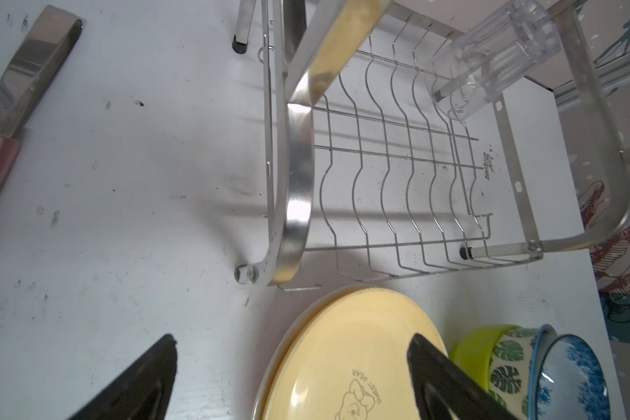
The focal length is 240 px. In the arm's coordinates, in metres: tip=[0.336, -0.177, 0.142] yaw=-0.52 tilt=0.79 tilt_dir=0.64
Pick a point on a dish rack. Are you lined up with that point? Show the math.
Dish rack: pixel (296, 166)
Going straight down, the gripper lands at: (232, 305)
Offset right in the picture ≈ -0.003 m
Offset up in the picture ≈ 0.065 m
Picture right, in the arm's axes = (cos(yaw), sin(yaw)) = (cos(-0.52), sin(-0.52)) = (0.868, -0.497)
Picture up, in the arm's axes = (-sin(yaw), cos(yaw)) = (0.497, 0.868)
Move = offset right * picture right + offset up * picture up = -0.003 * (0.868, -0.497) + 0.065 * (0.497, 0.868) = (0.030, 0.058) m
New position = tip + move = (0.336, -0.177) + (0.030, 0.058) = (0.366, -0.119) m
Length of the move = sqrt(0.030^2 + 0.058^2) = 0.065 m
Lined up (within 0.02 m)? 0.065 >= 0.02, so no
